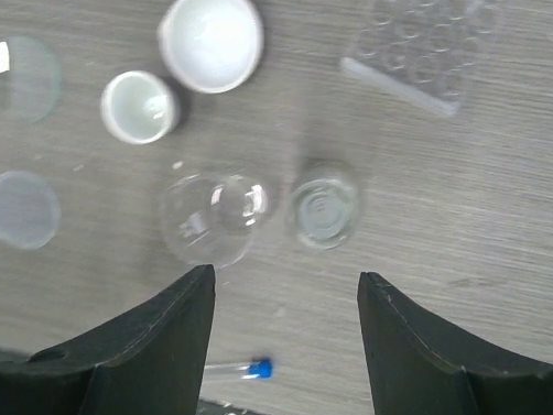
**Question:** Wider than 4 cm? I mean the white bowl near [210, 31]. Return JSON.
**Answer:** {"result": true}

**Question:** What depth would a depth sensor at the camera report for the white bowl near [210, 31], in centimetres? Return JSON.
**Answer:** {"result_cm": 28.2}

